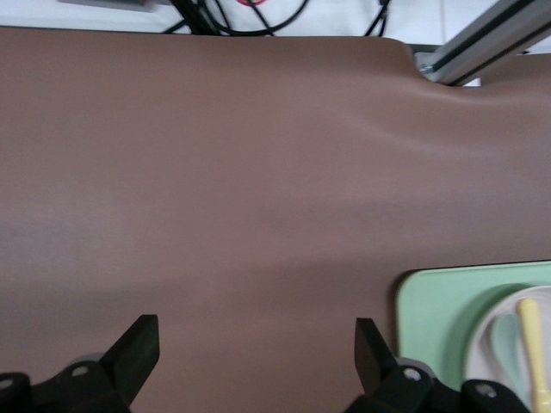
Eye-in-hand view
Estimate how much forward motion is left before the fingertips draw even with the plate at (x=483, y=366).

Approximately 193 millimeters.

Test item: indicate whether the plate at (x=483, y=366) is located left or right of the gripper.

Confirmed: right.

